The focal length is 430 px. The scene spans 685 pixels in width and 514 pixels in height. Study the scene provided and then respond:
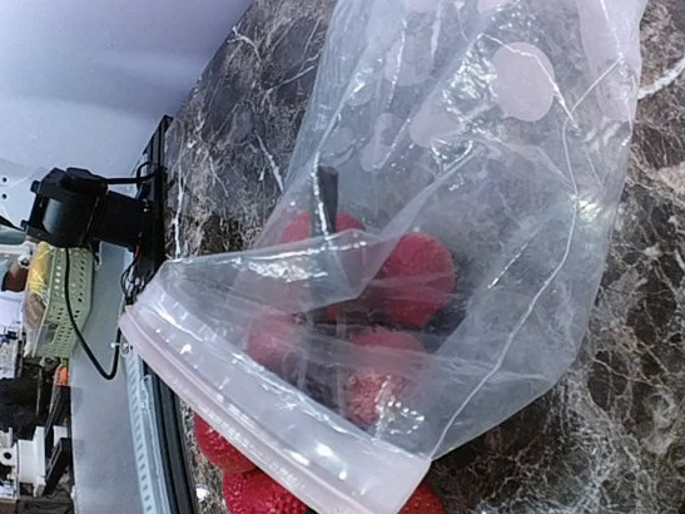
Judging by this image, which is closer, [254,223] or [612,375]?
[612,375]

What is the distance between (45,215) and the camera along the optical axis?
391mm

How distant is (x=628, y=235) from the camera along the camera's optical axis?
12.8cm

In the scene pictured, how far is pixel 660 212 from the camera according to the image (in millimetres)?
120

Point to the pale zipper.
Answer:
(244, 431)

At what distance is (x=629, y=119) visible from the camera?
0.133 metres

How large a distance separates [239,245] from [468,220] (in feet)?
0.661

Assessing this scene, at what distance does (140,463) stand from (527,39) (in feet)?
1.543

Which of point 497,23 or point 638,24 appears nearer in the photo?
point 638,24

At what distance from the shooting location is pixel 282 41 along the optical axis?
369 mm

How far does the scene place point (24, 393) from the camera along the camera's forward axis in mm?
2121

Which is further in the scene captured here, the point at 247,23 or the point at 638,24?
the point at 247,23

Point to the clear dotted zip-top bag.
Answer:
(457, 199)

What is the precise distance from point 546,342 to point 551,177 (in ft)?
0.201

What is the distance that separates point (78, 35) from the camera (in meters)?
0.466

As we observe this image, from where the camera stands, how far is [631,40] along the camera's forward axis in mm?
134

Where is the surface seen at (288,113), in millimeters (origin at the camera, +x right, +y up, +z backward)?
(-42, 111, -318)

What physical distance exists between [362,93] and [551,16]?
0.114m

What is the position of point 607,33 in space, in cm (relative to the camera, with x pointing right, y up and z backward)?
(11.0, 9.3, -13.8)
